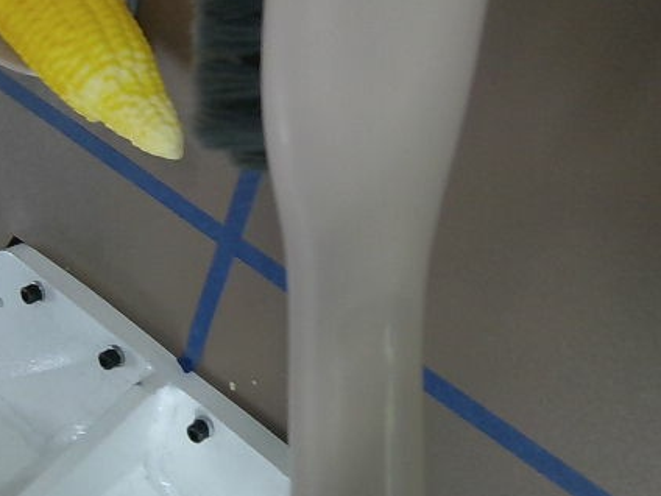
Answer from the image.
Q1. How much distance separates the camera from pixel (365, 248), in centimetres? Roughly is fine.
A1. approximately 9 cm

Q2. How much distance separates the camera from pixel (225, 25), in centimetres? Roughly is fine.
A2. approximately 11 cm

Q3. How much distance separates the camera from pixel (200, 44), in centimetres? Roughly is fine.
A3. approximately 12 cm

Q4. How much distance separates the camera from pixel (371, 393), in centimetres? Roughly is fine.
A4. approximately 9 cm

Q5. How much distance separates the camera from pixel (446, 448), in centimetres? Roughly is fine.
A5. approximately 28 cm

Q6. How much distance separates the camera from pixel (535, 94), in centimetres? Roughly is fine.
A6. approximately 22 cm

